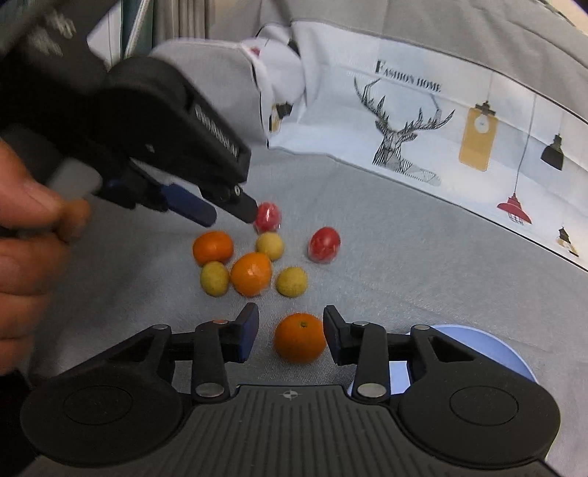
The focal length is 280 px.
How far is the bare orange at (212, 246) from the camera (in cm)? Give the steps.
Physical size ≈ 3.7 cm
Endpoints: (192, 250), (233, 244)
Apparent size = √((233 − 192)² + (250 − 244)²) = 41 px
Depth = focal length × physical size / apparent size = 280 × 3.7 / 41 = 25.3 cm
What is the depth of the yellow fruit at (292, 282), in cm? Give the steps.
Physical size ≈ 2.7 cm
Endpoints: (276, 282), (307, 282)
Apparent size = 307 − 276 = 31 px
Depth = focal length × physical size / apparent size = 280 × 2.7 / 31 = 24.4 cm
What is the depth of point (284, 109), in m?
0.44
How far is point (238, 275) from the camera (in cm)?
22.2
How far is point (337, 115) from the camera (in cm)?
46.1
